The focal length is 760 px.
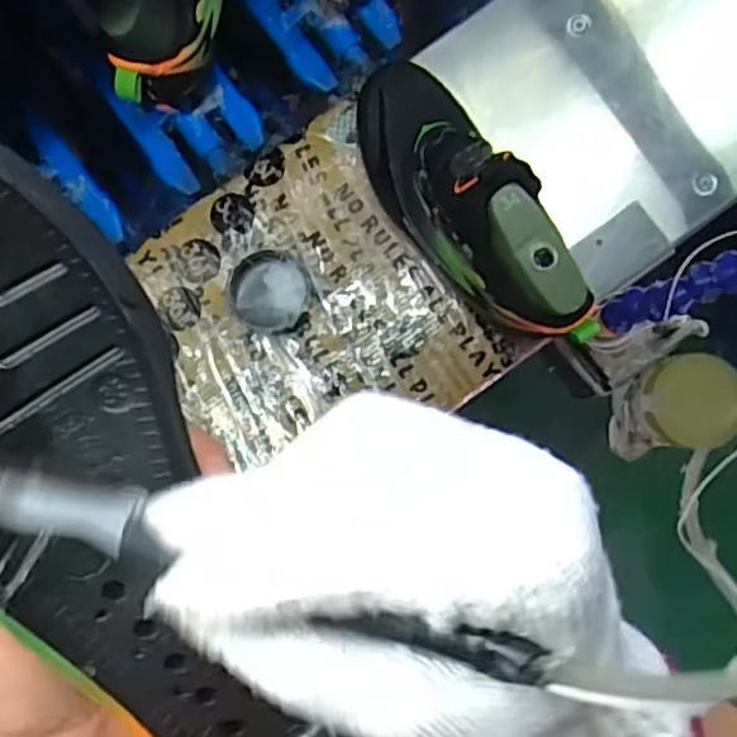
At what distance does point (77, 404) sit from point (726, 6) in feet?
3.12

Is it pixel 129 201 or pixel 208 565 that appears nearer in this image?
pixel 208 565

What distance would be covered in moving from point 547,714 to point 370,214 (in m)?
0.45

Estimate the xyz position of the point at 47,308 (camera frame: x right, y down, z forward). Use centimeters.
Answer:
(-9.2, -1.7, 21.7)

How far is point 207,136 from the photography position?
0.62 metres

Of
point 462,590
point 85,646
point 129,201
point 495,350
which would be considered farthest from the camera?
point 129,201

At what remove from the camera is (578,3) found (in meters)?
0.59

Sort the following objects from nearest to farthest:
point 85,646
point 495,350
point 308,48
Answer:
point 85,646 → point 495,350 → point 308,48

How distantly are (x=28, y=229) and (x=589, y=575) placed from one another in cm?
16.6

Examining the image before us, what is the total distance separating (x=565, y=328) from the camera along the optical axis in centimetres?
48.4

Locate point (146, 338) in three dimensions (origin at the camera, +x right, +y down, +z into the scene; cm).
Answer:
(-6.4, -0.9, 21.8)

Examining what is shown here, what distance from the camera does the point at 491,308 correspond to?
52.6cm

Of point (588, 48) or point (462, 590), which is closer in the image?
point (462, 590)

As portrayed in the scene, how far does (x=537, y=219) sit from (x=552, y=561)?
0.32 m

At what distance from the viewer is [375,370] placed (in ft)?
1.88

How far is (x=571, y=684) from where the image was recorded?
17.1 centimetres

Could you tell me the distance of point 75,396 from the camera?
0.756 feet

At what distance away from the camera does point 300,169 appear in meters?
0.58

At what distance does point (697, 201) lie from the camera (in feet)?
1.89

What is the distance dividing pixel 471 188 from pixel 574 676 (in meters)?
0.34

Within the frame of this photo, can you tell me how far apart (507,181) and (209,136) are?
28.0 cm

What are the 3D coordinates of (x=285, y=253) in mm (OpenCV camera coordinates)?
(-63, -87, 577)

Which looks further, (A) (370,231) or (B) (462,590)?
(A) (370,231)
